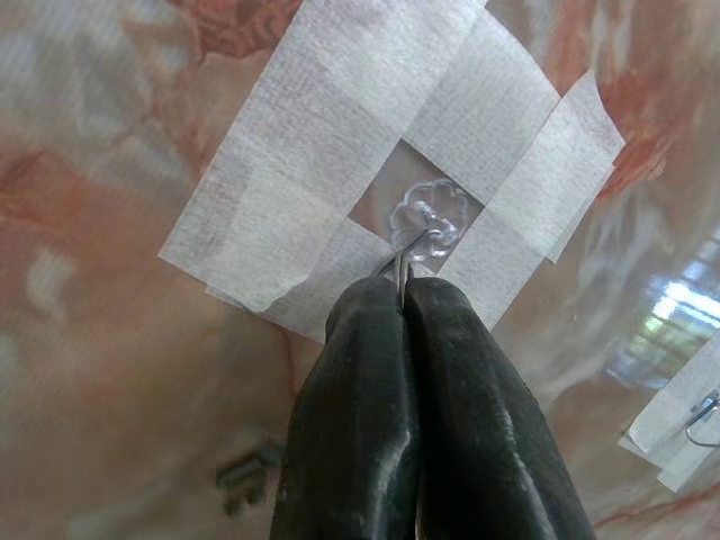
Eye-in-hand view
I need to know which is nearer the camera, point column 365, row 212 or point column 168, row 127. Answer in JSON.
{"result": "point column 168, row 127"}
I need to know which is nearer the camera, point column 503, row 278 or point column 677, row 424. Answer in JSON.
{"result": "point column 503, row 278"}
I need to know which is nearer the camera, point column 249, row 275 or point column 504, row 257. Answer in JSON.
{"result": "point column 249, row 275"}
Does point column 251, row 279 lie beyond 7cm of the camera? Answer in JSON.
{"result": true}
